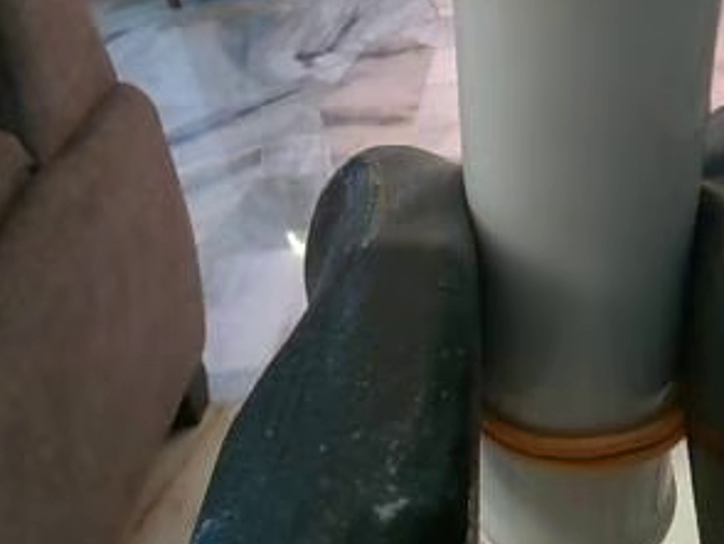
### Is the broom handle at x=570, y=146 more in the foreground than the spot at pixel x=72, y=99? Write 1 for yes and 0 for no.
1

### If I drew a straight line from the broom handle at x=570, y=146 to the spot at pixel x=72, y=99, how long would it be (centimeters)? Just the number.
101.1

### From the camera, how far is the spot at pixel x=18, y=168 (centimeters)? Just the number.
93.8

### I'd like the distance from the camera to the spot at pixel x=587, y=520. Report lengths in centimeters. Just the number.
10.0

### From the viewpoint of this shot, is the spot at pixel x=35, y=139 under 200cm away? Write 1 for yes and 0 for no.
1

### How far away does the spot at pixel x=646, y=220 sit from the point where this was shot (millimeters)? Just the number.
77

